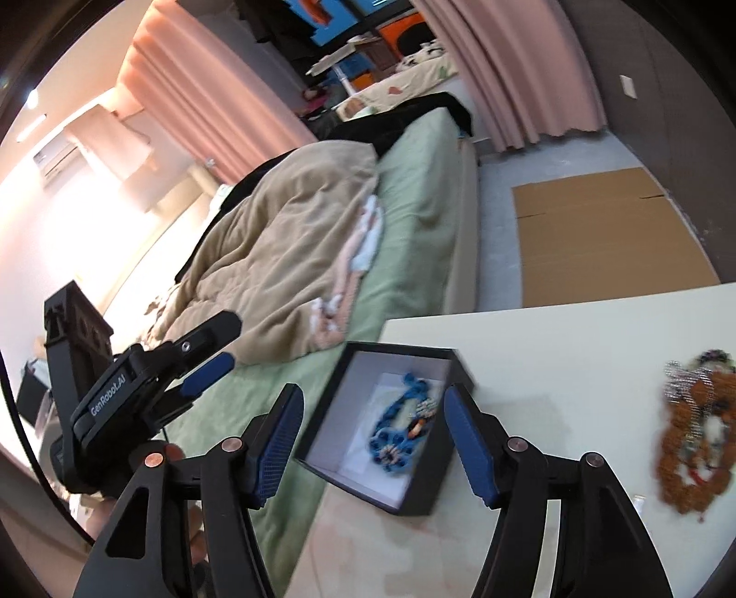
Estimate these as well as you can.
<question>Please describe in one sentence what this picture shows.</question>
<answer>A black gripper with blue pads is positioned near a box holding a blue beaded item on a pale table, with a bed and pink curtains in the background.</answer>
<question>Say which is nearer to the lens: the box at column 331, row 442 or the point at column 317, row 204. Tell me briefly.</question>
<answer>That would be the box at column 331, row 442.</answer>
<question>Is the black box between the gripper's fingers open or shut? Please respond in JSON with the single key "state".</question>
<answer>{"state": "open"}</answer>
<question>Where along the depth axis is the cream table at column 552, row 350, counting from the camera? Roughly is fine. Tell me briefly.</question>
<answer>The camera is 0.20 metres from the cream table at column 552, row 350.</answer>
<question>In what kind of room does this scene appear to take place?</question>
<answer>A bedroom</answer>
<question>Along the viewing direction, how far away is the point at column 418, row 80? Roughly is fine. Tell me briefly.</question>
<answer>Somewhere near 1.11 metres.</answer>
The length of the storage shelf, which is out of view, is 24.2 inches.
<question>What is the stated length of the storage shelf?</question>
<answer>24.2 inches</answer>
